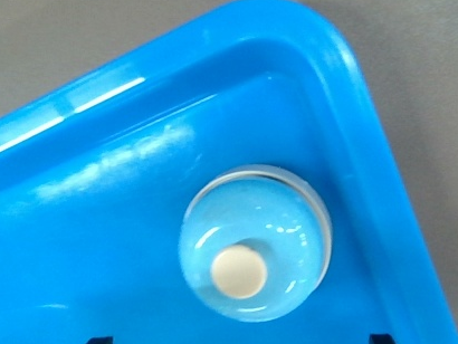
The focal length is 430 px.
1. Which of the image's two halves, right or left, should you print if you want the part of the blue tray at 78,251 out of the print?
Right.
2. If this photo were mirrored side-to-side, on which side of centre would the blue tray at 78,251 be: right or left?
Right.
